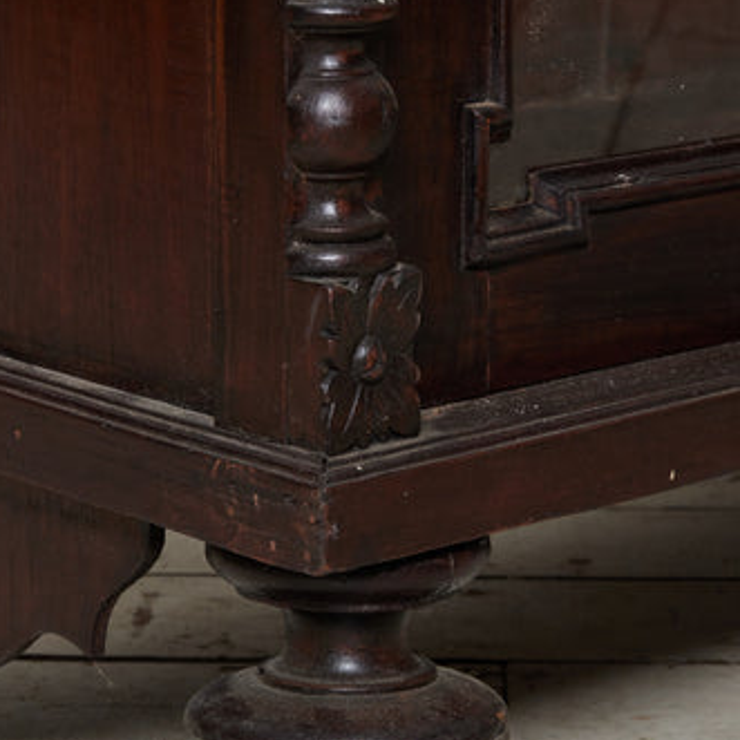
(1) What's the depth of the carved floral rosette at <372, 358> in this frame? Report lengths in feet. No need to be exact. Answer in JSON.
Solution: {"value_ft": 5}
(2) How far is the spot at pixel <86, 202> from me, looking through this camera? Report lengths in feet. No need to be exact. Answer in JSON.
Solution: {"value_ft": 6}
(3) Compute the depth of the spot at pixel <70, 146> in camera coordinates. Report lengths in feet. No need to be exact. Answer in JSON.
Solution: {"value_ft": 6}
(4) What depth would a depth sensor at the camera report for the spot at pixel <95, 3>? Report lengths in feet. No need to be exact. Answer in JSON.
Solution: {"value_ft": 5}
(5) How much distance separates the camera from the spot at pixel <311, 331>? Report lengths in feet. No need to be exact. Answer in JSON.
Solution: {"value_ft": 5}
